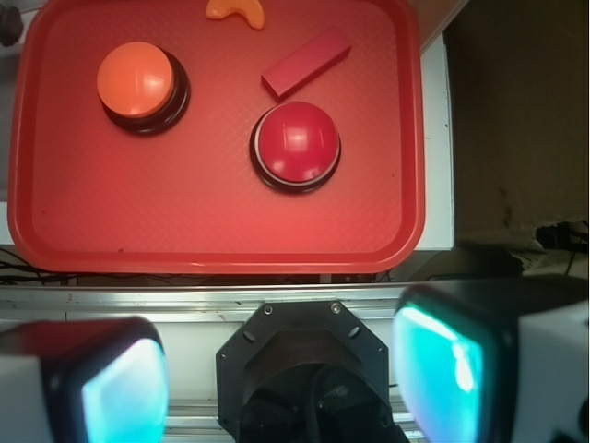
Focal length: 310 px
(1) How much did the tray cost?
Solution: I can't tell the tray's price from a photo.
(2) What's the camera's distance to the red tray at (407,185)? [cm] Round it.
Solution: 30 cm
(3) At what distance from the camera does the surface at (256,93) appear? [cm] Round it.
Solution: 30 cm
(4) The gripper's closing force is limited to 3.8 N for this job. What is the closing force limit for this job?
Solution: The closing force limit is 3.8 N.
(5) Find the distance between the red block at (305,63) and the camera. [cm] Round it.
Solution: 29 cm
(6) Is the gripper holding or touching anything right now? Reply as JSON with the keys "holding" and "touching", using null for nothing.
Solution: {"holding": null, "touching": null}
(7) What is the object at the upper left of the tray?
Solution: It is an orange dome-shaped push button on a black base.
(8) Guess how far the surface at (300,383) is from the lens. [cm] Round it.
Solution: 20 cm
